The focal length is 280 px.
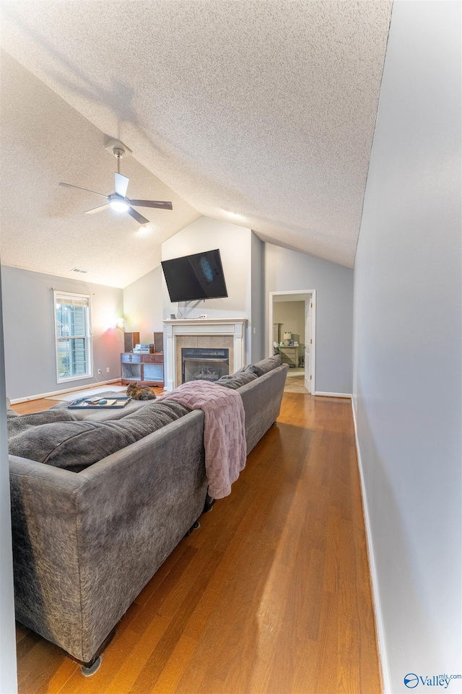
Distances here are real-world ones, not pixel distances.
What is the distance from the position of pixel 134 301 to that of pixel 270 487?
19.1ft

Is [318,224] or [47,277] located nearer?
[318,224]

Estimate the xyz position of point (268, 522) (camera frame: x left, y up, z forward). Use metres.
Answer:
(-0.24, -1.12, 1.77)

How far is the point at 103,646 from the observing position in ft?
3.47

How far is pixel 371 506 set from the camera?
4.90 feet

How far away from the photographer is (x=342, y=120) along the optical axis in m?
1.34

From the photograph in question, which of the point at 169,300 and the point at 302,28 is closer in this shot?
the point at 302,28

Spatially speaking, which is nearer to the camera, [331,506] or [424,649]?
[424,649]

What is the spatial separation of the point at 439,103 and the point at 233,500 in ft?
7.19

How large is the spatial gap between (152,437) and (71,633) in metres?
0.68

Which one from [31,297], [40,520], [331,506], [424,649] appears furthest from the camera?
[31,297]

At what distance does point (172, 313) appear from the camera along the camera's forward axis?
573 cm

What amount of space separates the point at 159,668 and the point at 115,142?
13.5 ft

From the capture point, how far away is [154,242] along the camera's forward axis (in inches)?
223

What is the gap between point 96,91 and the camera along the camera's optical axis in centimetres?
220

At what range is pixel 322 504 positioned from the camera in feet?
6.38

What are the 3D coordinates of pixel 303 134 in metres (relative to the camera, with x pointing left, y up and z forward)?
(-0.41, 1.19, 1.56)

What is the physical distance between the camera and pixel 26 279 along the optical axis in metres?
4.86

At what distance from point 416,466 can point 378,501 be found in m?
0.75

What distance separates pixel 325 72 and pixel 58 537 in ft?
6.43

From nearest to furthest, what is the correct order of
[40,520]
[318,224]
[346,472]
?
[40,520], [346,472], [318,224]

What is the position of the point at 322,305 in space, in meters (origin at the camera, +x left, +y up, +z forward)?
(-1.62, 0.73, 4.93)

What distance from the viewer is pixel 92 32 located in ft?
5.00
